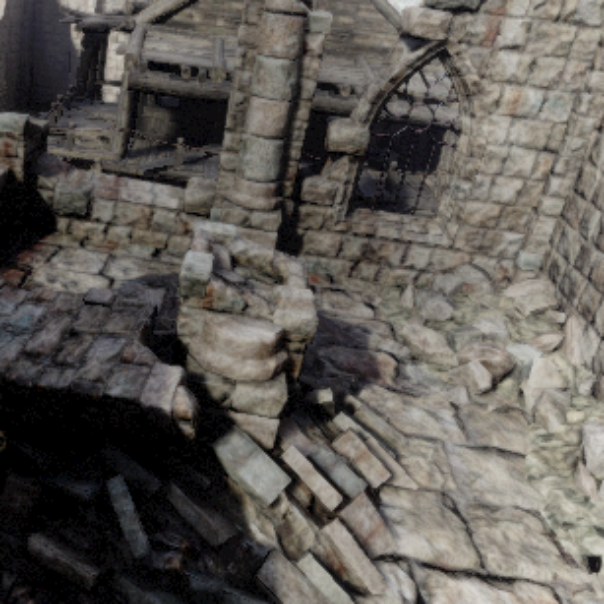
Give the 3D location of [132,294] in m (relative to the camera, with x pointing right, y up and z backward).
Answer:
(-2.68, 0.13, -9.58)

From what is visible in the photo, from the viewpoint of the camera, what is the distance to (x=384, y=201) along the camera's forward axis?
17.6 meters

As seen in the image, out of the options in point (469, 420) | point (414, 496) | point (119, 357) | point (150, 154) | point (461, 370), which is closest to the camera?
point (119, 357)

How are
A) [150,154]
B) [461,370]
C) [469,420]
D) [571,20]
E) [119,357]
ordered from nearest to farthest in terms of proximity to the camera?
[119,357]
[469,420]
[461,370]
[571,20]
[150,154]

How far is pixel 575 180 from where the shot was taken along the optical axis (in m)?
11.0

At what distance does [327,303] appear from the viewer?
10.7m

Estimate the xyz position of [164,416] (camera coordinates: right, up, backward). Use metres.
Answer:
(-1.18, -0.96, -5.25)

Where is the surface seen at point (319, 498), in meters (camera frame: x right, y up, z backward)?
(0.11, -1.81, -6.08)

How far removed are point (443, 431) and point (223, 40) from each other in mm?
13176

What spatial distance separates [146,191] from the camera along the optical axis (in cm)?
1118

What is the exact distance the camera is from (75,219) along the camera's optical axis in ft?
35.9

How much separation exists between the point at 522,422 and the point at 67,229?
7.92 metres

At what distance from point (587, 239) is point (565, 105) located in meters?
2.17

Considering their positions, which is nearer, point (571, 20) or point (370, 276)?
point (571, 20)

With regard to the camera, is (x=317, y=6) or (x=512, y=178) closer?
(x=317, y=6)

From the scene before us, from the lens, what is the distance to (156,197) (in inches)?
437

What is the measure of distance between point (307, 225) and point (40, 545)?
750cm

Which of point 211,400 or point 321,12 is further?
point 321,12

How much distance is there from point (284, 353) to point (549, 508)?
11.2 ft

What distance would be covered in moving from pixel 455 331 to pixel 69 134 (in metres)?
10.9

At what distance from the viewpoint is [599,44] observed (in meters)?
10.3

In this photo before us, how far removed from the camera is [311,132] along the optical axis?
18.8 m

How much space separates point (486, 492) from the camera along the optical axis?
746 cm
